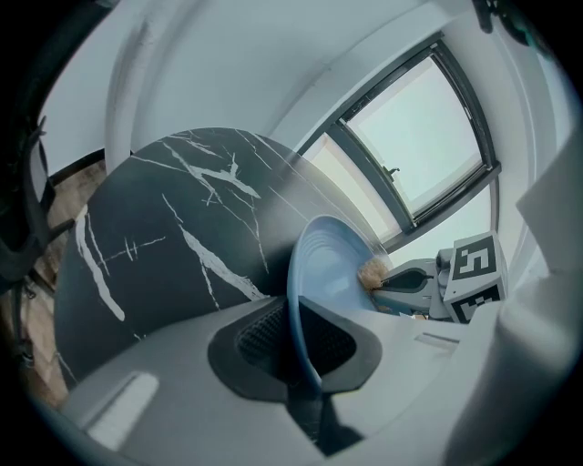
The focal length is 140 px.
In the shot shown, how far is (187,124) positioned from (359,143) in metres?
0.83

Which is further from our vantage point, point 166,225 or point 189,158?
point 189,158

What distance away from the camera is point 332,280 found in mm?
160

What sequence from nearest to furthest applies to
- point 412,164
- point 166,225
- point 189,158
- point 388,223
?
point 166,225 → point 189,158 → point 412,164 → point 388,223

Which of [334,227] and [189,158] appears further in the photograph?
[334,227]

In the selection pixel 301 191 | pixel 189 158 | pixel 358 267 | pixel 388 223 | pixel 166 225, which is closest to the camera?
pixel 166 225

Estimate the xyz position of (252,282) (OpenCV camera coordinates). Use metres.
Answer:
(-0.030, 0.042, 0.104)

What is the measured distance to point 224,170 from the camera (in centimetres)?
15.4

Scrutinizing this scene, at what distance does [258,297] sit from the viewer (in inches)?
3.90

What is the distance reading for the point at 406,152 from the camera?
1.971ft

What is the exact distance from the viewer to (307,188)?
0.991ft

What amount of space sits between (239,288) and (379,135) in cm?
93.4

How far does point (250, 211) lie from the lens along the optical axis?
5.74 inches

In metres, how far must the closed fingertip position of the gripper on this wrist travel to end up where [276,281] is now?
0.02

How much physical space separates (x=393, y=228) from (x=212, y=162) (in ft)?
3.73

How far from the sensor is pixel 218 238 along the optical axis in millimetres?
104

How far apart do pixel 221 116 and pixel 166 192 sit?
0.53 metres

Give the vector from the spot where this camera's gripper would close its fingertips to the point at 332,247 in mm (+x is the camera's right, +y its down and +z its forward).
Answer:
(49, -31, 72)

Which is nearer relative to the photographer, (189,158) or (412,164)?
(189,158)

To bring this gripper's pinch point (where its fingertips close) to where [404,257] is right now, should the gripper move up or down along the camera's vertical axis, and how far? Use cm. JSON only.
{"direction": "down", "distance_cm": 15.9}

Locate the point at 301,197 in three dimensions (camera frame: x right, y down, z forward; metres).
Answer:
(0.021, -0.061, 0.253)

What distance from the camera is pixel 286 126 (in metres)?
0.39

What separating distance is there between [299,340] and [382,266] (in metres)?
0.20

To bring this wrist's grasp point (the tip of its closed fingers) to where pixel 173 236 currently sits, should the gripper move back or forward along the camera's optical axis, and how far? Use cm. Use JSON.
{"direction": "back", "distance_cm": 2.9}

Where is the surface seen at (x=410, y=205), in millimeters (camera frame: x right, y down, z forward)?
(849, -179, 785)

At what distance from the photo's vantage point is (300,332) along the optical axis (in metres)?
0.09
